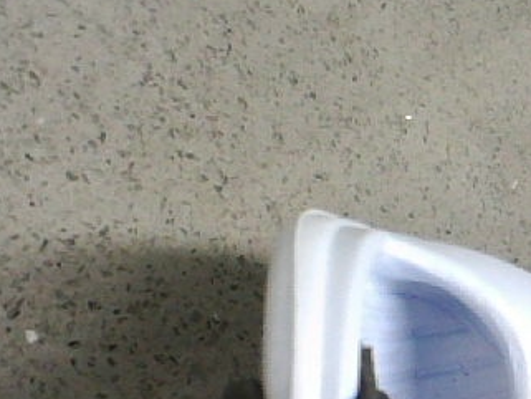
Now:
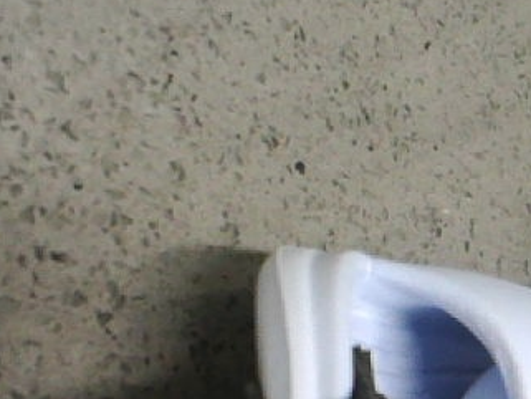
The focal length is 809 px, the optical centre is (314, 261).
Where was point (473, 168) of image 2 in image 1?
[424, 87]
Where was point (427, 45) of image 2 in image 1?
[383, 6]
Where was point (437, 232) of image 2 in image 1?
[404, 131]
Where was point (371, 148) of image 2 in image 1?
[354, 79]
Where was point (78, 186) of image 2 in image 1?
[192, 115]
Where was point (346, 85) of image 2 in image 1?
[334, 39]
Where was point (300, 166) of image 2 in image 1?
[312, 94]
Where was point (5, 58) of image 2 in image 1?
[142, 44]
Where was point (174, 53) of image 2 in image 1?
[229, 30]
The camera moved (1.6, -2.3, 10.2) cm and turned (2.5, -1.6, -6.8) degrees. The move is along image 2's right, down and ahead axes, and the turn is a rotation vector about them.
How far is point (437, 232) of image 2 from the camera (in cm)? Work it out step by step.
Same point in image 1: (404, 131)
Lens distortion: small
With the camera's turn undone = (404, 131) rotated by (-2.5, 1.6, 6.8) degrees = (439, 179)
Shift in y = 179 - 232 = -53 px
Pixels from centre = 179 - 261 = -82 px
Depth = (focal length * move down - pixels from centre * move ahead) / shift = (809 * (-2.3) - (-82) * 10.2) / (-53) = (-1860.7 - (-836.4)) / (-53) = -1024.3 / (-53) = 19.3 cm
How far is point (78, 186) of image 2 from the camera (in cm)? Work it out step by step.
Same point in image 1: (192, 115)
Lens distortion: small
With the camera's turn undone = (192, 115) rotated by (-2.5, 1.6, 6.8) degrees = (232, 140)
Shift in x = 232 - 78 = 154 px
Pixels from centre = 232 - 314 = -82 px
Depth = (focal length * move right - pixels from centre * move ahead) / shift = (809 * 1.6 - (-82) * 10.2) / 154 = (1294.4 - (-836.4)) / 154 = 2130.8 / 154 = 13.8 cm
